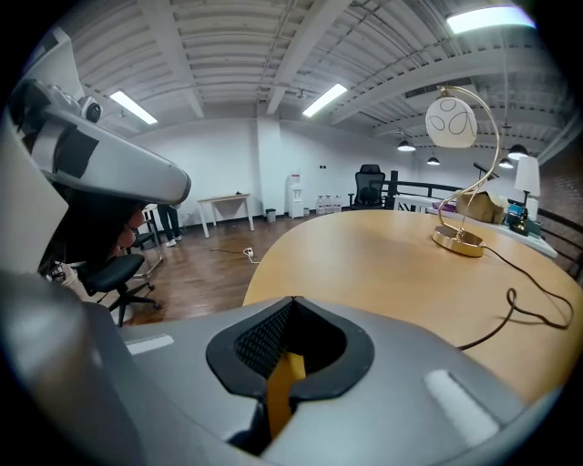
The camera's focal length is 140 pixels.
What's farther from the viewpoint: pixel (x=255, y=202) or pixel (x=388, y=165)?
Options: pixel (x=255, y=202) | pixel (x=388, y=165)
pixel (x=388, y=165)
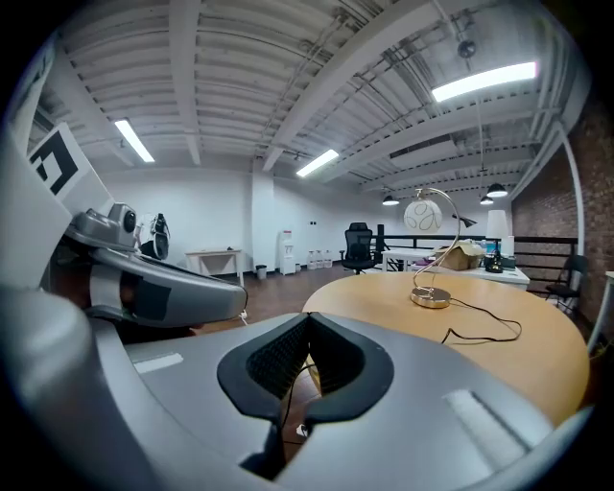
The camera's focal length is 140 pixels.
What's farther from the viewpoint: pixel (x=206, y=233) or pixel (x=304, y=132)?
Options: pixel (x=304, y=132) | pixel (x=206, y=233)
pixel (x=206, y=233)
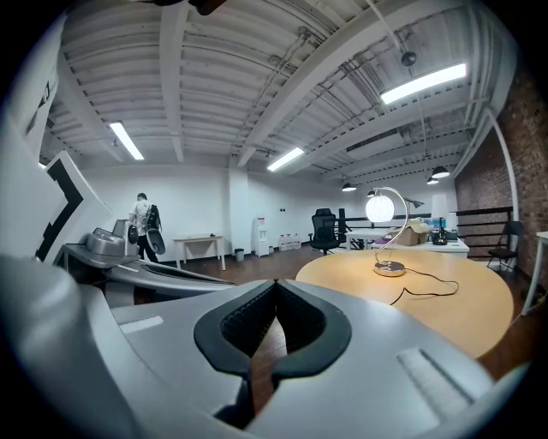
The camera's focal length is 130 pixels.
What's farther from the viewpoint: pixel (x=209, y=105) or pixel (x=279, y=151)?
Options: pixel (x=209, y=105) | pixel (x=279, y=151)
pixel (x=279, y=151)
